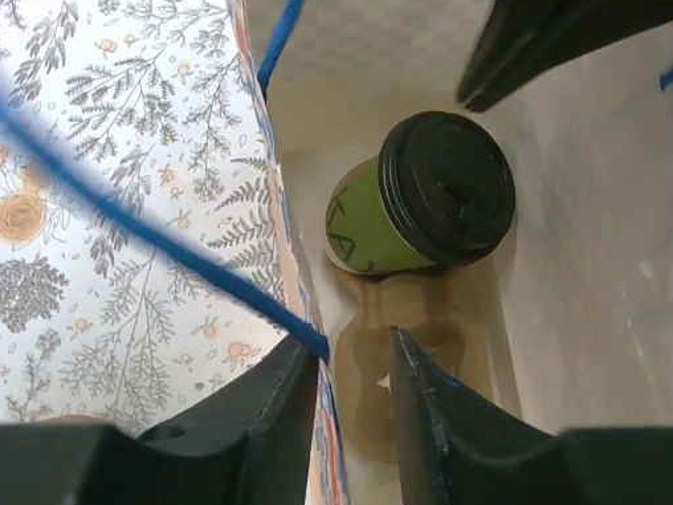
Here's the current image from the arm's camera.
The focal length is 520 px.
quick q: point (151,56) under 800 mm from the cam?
Yes
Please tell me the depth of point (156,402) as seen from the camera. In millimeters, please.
383 mm
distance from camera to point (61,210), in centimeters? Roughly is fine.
42 cm
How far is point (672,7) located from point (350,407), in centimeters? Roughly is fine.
31 cm
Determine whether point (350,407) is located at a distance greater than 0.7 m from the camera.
No
